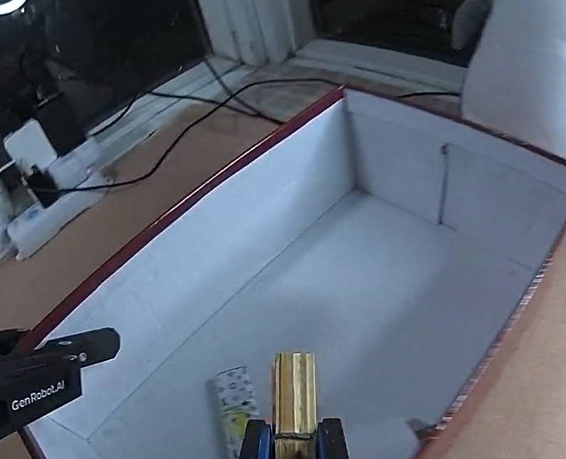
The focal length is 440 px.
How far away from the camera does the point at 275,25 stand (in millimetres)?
596

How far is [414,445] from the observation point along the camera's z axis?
0.196 m

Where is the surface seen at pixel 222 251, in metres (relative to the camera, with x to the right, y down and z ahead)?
(-0.040, 0.015, 0.292)

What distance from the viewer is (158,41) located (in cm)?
56.9

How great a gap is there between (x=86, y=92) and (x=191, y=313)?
0.391 m

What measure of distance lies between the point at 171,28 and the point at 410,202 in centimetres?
44.0

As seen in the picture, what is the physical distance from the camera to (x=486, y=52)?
13.22 inches

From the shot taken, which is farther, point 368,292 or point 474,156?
point 368,292

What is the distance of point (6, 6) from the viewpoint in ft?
1.285

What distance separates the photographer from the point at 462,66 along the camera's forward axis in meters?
0.487

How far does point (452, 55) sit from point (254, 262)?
0.385 m

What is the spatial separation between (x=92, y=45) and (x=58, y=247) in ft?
0.894

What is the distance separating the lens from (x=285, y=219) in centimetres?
32.9

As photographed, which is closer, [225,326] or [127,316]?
[127,316]

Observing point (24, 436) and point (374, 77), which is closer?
point (24, 436)

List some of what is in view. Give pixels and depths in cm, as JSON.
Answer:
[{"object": "patterned stick", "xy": [235, 405], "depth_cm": 24.6}, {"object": "wooden clothespin", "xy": [296, 395], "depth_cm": 11.4}]

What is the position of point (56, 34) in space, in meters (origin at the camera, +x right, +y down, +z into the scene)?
(-0.275, -0.256, 0.458)

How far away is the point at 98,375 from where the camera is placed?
245mm
